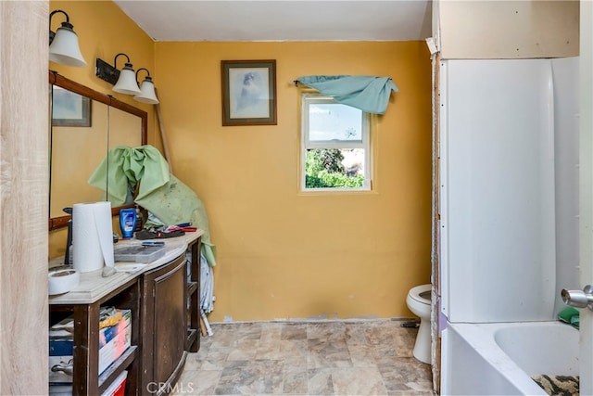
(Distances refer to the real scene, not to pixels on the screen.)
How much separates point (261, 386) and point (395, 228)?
1.47 m

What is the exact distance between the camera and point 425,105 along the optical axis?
2.32 m

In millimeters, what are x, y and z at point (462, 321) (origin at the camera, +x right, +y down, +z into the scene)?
(862, 639, 1505)

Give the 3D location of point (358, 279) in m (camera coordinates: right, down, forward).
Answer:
(0.50, 0.67, 2.37)

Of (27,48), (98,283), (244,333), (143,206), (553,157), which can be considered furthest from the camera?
(244,333)

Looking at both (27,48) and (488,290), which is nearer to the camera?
(27,48)

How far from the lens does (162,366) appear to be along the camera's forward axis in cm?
140

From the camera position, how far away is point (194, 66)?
232 cm

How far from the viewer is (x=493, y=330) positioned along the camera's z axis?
1436 mm

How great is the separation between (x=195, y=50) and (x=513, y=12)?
2109 millimetres

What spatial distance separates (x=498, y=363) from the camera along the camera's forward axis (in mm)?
1189

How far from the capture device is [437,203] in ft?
5.15

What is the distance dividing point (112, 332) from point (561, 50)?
2488 mm

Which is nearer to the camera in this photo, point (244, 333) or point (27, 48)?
point (27, 48)

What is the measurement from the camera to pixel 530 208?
152cm

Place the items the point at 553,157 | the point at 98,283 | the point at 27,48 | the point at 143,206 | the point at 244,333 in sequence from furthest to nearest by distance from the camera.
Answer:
the point at 244,333
the point at 143,206
the point at 553,157
the point at 98,283
the point at 27,48

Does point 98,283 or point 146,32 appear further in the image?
point 146,32

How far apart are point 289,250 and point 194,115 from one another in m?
1.34

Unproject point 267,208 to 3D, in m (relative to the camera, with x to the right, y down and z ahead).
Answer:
(-0.24, 0.08, 2.36)

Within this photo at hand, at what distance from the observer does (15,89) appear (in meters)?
0.57

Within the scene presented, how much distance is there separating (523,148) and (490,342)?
3.22 ft

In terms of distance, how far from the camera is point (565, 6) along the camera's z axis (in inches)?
59.5

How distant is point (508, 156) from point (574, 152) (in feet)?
1.09
